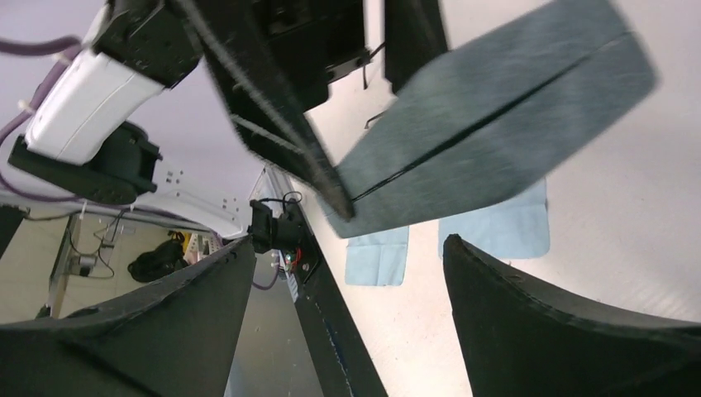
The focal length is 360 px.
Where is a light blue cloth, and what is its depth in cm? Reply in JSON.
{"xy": [504, 227], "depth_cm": 38.8}
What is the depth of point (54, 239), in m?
0.941
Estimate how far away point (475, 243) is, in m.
0.412
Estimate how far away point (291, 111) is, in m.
0.152
